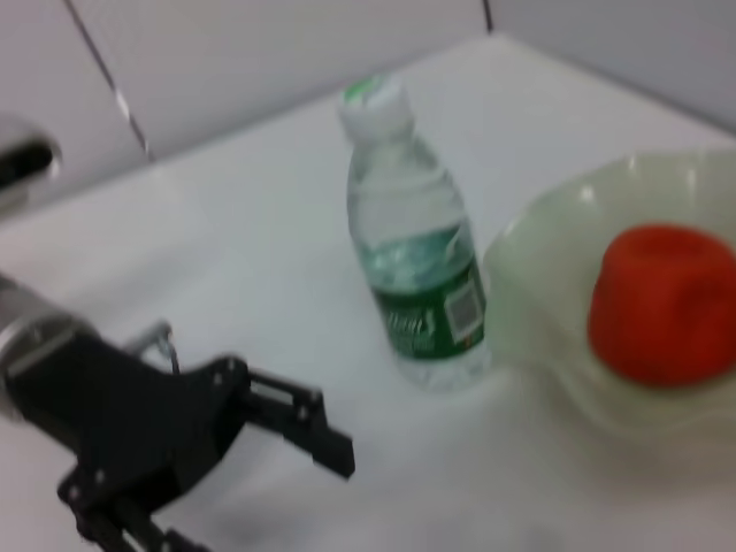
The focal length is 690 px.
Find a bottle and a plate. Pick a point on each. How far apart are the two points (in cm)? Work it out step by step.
Bottle: at (416, 282), depth ≈ 33.6 cm
Plate: at (542, 277), depth ≈ 40.2 cm
Difference across the image ≈ 7.6 cm
Depth difference = 40.2 − 33.6 = 6.6 cm
Straight-line distance = √(difference across the image² + depth difference²) = √(7.6² + 6.6²) = 10.1 cm
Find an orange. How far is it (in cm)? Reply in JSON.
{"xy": [662, 305], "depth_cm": 32.7}
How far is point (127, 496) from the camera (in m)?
0.248
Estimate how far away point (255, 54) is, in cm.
73.4
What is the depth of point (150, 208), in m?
0.660
